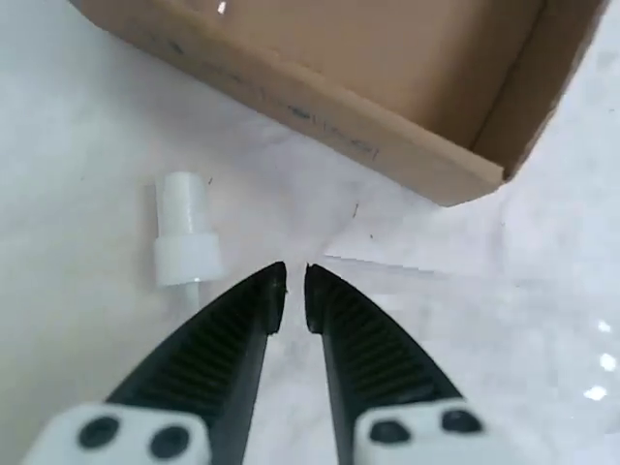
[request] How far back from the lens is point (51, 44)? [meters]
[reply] around 0.179 m
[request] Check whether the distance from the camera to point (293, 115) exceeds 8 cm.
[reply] yep
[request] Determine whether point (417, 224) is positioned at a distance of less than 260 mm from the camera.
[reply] yep
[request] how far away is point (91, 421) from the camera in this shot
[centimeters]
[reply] around 7.3 cm
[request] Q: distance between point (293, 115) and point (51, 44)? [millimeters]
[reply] around 109 mm
